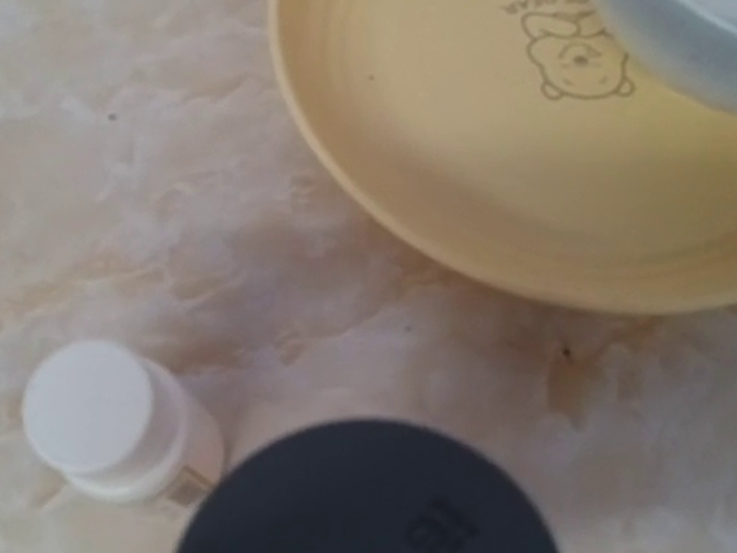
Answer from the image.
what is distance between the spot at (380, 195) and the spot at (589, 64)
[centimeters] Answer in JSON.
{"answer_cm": 9.0}
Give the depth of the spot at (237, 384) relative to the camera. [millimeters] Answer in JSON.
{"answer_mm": 215}
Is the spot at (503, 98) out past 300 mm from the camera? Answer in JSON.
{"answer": false}
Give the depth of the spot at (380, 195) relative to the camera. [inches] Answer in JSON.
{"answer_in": 8.2}
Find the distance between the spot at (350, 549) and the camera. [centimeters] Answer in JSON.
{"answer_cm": 9.5}
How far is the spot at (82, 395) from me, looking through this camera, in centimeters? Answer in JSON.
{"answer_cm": 15.5}
